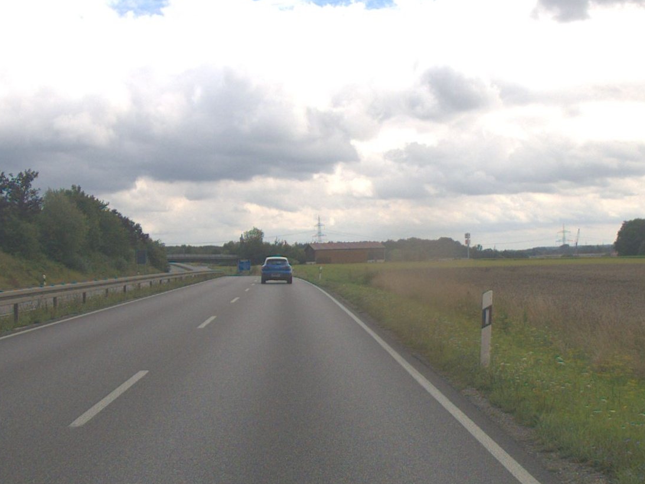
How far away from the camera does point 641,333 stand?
646 inches

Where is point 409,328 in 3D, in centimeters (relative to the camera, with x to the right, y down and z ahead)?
(171, 162, 1875)

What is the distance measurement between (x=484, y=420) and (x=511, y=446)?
1.19m

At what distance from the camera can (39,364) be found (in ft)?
44.1

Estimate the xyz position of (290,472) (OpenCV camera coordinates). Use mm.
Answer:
(-226, 1536, 6655)

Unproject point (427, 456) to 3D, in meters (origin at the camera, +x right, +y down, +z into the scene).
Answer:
(0.80, 1.56, 7.26)

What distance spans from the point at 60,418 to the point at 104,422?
0.54 metres

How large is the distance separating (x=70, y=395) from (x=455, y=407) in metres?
4.19

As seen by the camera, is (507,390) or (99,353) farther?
(99,353)

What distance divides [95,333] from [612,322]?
1018 centimetres

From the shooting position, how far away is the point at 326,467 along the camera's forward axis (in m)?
6.88

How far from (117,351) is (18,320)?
8453mm

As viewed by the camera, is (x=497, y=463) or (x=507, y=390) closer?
(x=497, y=463)

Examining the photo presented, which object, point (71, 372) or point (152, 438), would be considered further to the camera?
point (71, 372)

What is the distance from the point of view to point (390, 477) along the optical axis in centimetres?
668

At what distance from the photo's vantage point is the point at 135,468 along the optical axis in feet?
22.4

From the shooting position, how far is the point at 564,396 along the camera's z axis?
9582 mm

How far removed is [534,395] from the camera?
32.0 feet

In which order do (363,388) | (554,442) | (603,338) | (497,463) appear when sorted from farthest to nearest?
1. (603,338)
2. (363,388)
3. (554,442)
4. (497,463)

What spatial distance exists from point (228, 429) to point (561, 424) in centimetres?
290

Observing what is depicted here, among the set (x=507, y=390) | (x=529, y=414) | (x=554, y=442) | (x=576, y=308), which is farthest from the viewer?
(x=576, y=308)

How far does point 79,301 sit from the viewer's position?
1082 inches

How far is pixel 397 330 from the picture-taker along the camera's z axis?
19.8 metres
